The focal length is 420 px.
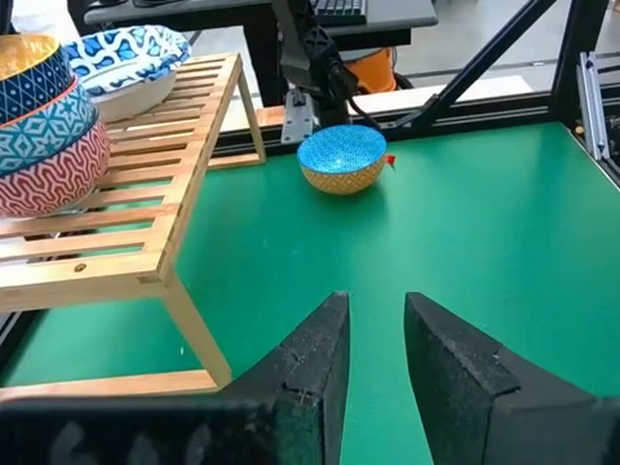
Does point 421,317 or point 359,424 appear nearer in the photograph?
point 421,317

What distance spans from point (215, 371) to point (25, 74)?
0.259 metres

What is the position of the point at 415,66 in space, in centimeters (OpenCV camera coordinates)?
(69.0, -108.4, 269.1)

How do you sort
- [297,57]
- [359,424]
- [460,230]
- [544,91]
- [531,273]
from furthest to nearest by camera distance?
[544,91], [297,57], [460,230], [531,273], [359,424]

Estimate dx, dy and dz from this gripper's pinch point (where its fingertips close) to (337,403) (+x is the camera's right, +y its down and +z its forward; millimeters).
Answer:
(-12, 17, -19)

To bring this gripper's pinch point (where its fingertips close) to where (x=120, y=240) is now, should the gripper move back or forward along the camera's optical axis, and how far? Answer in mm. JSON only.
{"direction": "forward", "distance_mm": 196}

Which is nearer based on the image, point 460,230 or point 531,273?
point 531,273

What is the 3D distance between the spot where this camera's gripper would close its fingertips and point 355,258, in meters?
0.374

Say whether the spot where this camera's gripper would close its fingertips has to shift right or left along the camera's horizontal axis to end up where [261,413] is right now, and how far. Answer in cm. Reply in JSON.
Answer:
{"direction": "left", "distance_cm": 2.2}

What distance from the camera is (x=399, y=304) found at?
42.4 cm

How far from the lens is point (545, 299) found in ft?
1.307

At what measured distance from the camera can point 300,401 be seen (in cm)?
5.6

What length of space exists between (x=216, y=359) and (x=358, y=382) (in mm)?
126

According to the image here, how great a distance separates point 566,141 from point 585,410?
0.661 metres

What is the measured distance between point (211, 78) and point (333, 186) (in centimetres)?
19.5

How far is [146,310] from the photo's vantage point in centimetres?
47.6

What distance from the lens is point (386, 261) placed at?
47.0 cm

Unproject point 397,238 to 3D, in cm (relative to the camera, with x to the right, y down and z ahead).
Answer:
(10.4, 0.7, 49.3)

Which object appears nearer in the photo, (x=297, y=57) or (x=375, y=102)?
(x=297, y=57)

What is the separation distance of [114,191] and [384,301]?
0.269 metres

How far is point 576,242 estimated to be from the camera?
17.50 inches

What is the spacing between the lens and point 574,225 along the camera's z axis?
1.519 feet

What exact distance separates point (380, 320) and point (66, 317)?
352 millimetres

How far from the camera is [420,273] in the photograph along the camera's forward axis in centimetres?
44.9

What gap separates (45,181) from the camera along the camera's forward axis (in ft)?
0.978

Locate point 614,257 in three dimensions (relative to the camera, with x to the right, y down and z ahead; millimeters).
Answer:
(324, 27, 419)

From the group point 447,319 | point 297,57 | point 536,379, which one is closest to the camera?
point 536,379
